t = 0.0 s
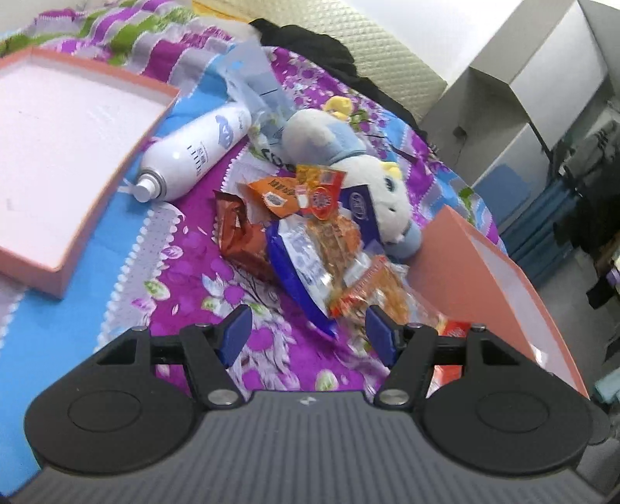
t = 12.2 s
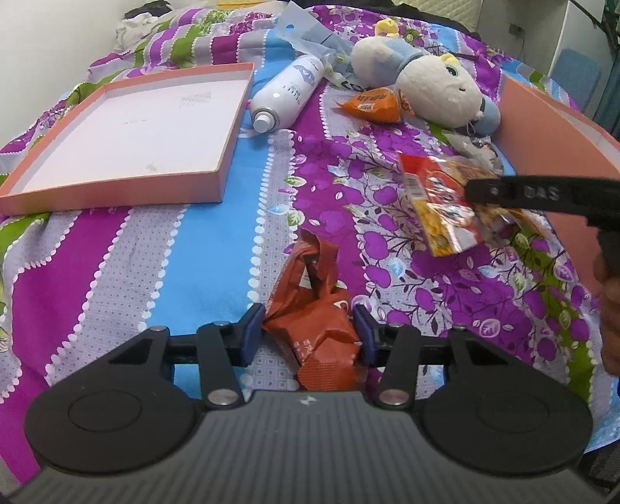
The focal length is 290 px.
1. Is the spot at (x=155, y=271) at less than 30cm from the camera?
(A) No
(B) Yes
(B) Yes
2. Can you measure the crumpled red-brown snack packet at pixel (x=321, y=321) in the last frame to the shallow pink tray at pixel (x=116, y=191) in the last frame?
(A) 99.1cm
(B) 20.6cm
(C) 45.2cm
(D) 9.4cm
(B) 20.6cm
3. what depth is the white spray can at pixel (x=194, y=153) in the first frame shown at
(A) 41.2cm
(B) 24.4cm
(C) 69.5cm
(B) 24.4cm
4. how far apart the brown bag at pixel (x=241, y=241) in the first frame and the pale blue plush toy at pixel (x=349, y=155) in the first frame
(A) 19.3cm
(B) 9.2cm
(A) 19.3cm
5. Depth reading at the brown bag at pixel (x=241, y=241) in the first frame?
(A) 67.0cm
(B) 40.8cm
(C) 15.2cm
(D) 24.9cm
(D) 24.9cm
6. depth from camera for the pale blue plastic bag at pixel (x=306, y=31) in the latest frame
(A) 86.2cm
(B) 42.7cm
(B) 42.7cm
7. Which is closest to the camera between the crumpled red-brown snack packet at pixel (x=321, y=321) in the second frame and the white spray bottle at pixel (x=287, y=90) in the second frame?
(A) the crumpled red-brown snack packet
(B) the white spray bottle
(A) the crumpled red-brown snack packet
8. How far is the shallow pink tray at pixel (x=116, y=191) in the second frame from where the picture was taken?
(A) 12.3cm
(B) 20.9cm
(B) 20.9cm
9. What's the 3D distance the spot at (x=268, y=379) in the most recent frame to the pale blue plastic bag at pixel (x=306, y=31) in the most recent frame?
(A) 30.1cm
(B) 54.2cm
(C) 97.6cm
(B) 54.2cm
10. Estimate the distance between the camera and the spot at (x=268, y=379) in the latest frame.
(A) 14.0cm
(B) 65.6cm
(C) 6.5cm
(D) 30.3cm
(A) 14.0cm
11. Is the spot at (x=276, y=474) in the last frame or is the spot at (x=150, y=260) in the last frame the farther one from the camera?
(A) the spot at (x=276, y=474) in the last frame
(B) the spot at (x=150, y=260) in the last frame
(B) the spot at (x=150, y=260) in the last frame
